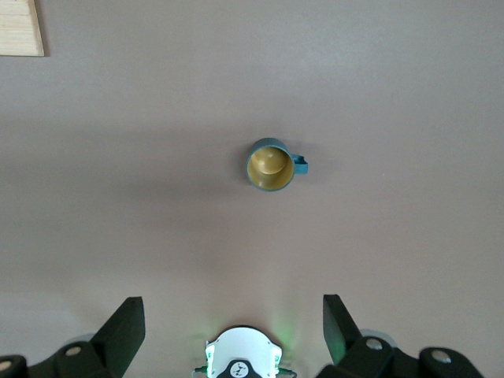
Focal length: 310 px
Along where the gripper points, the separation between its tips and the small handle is 422mm.
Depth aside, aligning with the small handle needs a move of 102mm right and 62mm up.
